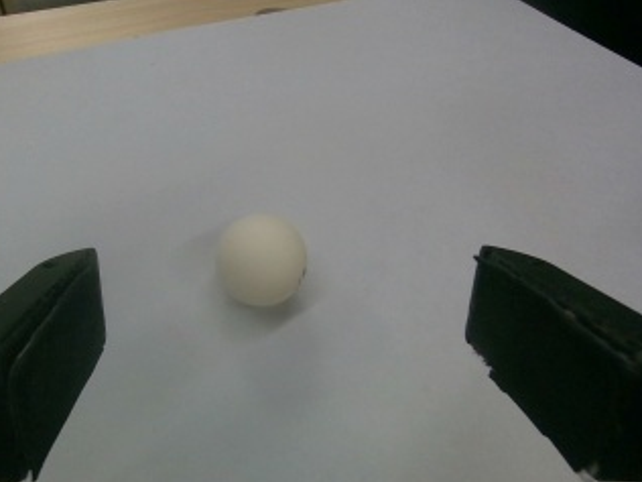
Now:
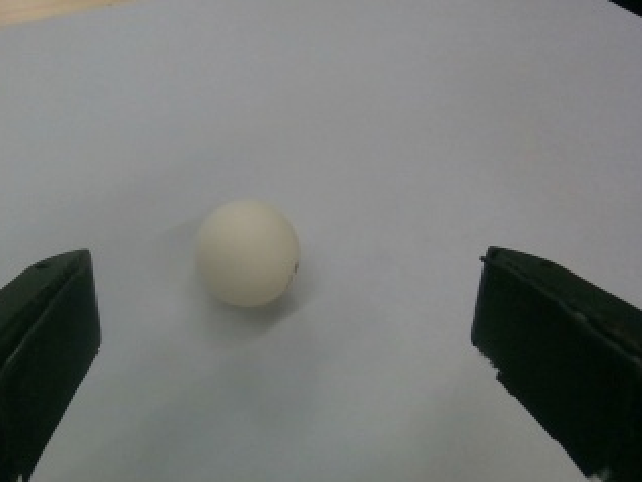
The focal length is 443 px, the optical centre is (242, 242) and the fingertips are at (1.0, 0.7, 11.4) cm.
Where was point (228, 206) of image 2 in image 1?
[244, 219]
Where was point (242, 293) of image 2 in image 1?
[257, 294]
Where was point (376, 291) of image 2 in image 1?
[376, 296]
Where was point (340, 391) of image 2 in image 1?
[342, 383]
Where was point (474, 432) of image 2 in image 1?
[467, 423]
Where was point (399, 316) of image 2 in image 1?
[397, 318]
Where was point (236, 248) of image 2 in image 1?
[252, 255]
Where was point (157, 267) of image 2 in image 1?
[176, 272]
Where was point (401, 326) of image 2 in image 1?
[398, 327]
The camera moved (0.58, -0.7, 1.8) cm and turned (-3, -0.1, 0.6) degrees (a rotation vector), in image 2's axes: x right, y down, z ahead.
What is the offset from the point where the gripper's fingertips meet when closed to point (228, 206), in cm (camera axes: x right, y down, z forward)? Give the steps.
In image 1: (244, 219)
Lens distortion: small
Corrected for the turn = (244, 219) rotated by (3, 0.1, -0.6) degrees = (244, 196)
Disparity in x = 244 - 228 = 16 px
Pixels from centre = 244 - 242 = 2 px
Depth = (focal length * move right - pixels from centre * move ahead) / disparity = (443 * 0.58 - 2 * 1.8) / 16 = (256.94 - 3.6) / 16 = 253.34 / 16 = 15.8 cm
Right of the camera = (x - centre x) * depth / focal length = (228 - 242) * 15.8 / 443 = -0.5 cm
Down from the camera = (y - centre y) * depth / focal length = (206 - 242) * 15.8 / 443 = -1.3 cm
From the fingertips = (right, down, depth) - fingertips = (-0.5, -1.3, 15.8) - (1.0, 0.7, 11.4) = (-1.5, -2.0, 4.4) cm
Would the fingertips close on that exact spot? no
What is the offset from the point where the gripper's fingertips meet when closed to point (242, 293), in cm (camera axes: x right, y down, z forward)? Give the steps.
In image 1: (257, 294)
Lens distortion: small
Corrected for the turn = (257, 294) rotated by (3, 0.1, -0.6) degrees = (258, 270)
Disparity in y = 270 - 293 = -23 px
Pixels from centre = 270 - 242 = 28 px
Depth = (focal length * move down - pixels from centre * move ahead) / disparity = (443 * (-0.7) - 28 * 1.8) / (-23) = (-310.1 - 50.4) / (-23) = -360.5 / (-23) = 15.7 cm
Right of the camera = (x - centre x) * depth / focal length = (242 - 242) * 15.7 / 443 = 0.0 cm
Down from the camera = (y - centre y) * depth / focal length = (293 - 242) * 15.7 / 443 = 1.8 cm
From the fingertips = (right, down, depth) - fingertips = (0.0, 1.8, 15.7) - (1.0, 0.7, 11.4) = (-1.0, 1.1, 4.3) cm
Would the fingertips close on that exact spot? no
